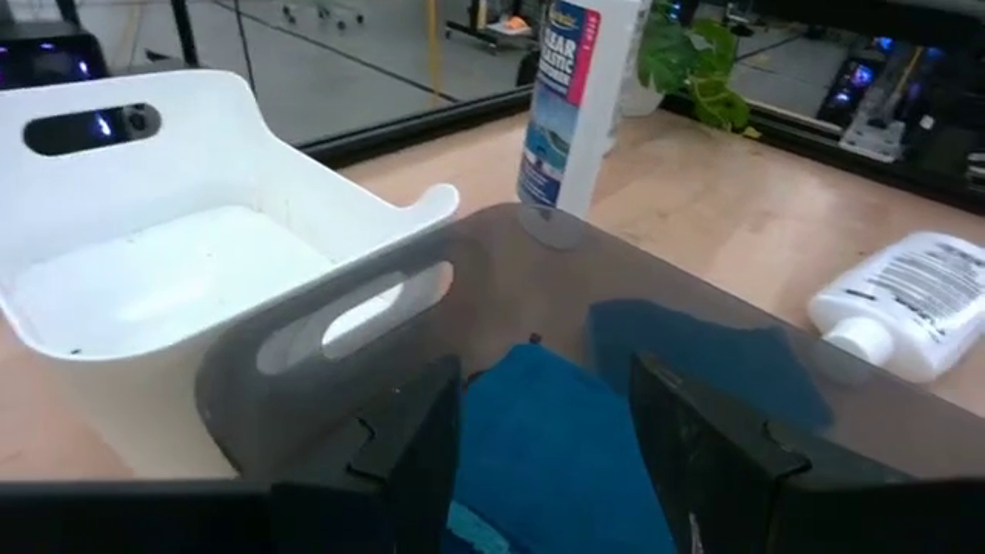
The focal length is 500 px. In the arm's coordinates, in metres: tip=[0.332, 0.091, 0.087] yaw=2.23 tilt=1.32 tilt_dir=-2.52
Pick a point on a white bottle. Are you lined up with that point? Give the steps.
White bottle: at (898, 313)
Where the gripper would land if lowered straight down: (511, 469)
Offset right in the image ≈ 0.213 m
Offset up in the image ≈ 0.127 m
Image right, in the arm's axes = (cos(yaw), sin(yaw)) = (cos(2.23), sin(2.23)) = (-0.612, 0.790)
Image up, in the arm's axes = (-sin(yaw), cos(yaw)) = (-0.790, -0.612)
Move = offset right × image right + offset up × image up = 0.213 × (-0.612, 0.790) + 0.127 × (-0.790, -0.612) = (-0.231, 0.091) m
Goal = tip + move = (0.332, 0.091) + (-0.231, 0.091) = (0.101, 0.182) m
Length of the move = √((-0.231)² + 0.091²) = 0.248 m
Lined up (within 0.02 m)? 0.248 ≥ 0.02, so no
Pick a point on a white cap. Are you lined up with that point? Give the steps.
White cap: at (859, 336)
Where the gripper would land if lowered straight down: (511, 469)
Offset right in the image ≈ 0.185 m
Offset up in the image ≈ 0.112 m
Image right, in the arm's axes = (cos(yaw), sin(yaw)) = (cos(2.23), sin(2.23)) = (-0.612, 0.790)
Image up, in the arm's axes = (-sin(yaw), cos(yaw)) = (-0.790, -0.612)
Move = offset right × image right + offset up × image up = 0.185 × (-0.612, 0.790) + 0.112 × (-0.790, -0.612) = (-0.202, 0.078) m
Goal = tip + move = (0.332, 0.091) + (-0.202, 0.078) = (0.130, 0.169) m
Length of the move = √((-0.202)² + 0.078²) = 0.217 m
Lined up (within 0.02 m)? 0.217 ≥ 0.02, so no
